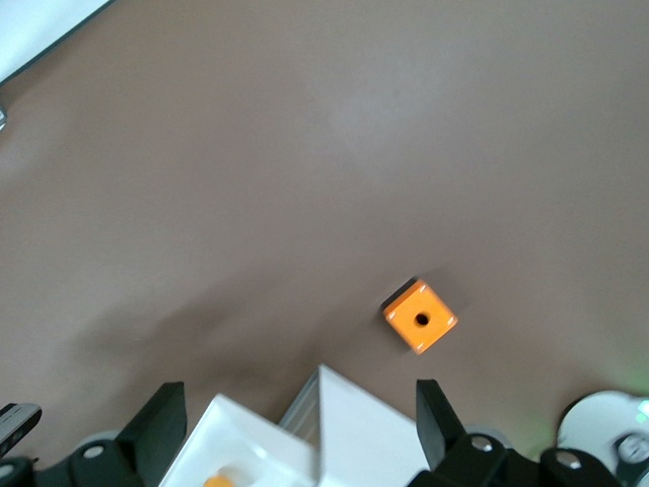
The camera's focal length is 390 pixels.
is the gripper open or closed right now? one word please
open
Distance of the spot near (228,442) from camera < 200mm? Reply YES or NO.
NO
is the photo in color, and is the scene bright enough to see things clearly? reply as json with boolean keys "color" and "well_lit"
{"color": true, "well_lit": true}
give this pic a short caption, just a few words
orange cube on a brownish surface
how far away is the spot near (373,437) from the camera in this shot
508mm
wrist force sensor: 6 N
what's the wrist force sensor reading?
the wrist force sensor reads 6 N.
